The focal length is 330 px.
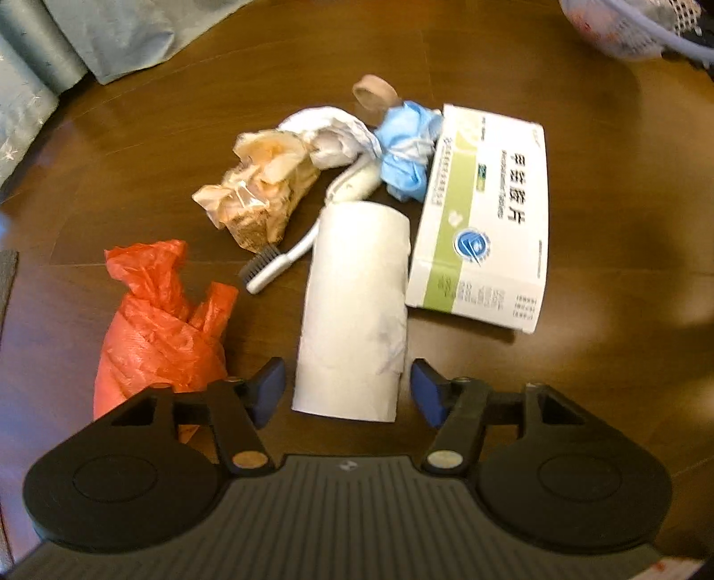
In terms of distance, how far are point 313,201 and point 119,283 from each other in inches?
6.60

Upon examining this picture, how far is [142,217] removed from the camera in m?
0.24

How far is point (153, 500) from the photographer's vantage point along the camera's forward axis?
0.04 m

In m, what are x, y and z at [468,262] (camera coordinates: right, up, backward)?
(0.056, 0.013, -0.154)

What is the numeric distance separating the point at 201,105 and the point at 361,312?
28.6cm

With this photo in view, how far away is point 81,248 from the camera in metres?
0.24

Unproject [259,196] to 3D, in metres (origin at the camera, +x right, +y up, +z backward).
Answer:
(-0.051, 0.050, -0.172)

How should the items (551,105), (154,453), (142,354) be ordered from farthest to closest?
(551,105) → (142,354) → (154,453)

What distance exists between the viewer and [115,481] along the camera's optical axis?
0.04 metres

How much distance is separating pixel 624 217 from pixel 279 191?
0.23 metres

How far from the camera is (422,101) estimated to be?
230mm

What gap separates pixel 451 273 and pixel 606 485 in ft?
0.40

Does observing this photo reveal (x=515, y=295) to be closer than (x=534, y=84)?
Yes

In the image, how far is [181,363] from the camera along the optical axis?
0.14 meters

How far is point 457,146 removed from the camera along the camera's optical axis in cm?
17.5

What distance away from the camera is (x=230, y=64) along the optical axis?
30.4 centimetres

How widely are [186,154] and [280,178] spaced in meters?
0.15

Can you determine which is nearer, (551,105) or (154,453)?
(154,453)

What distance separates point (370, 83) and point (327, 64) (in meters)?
0.12

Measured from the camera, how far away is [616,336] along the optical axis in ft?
0.48

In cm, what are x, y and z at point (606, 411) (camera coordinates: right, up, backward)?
(14.2, -6.8, -13.6)

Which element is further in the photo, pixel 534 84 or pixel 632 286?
pixel 534 84

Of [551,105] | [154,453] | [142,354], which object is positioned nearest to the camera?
[154,453]
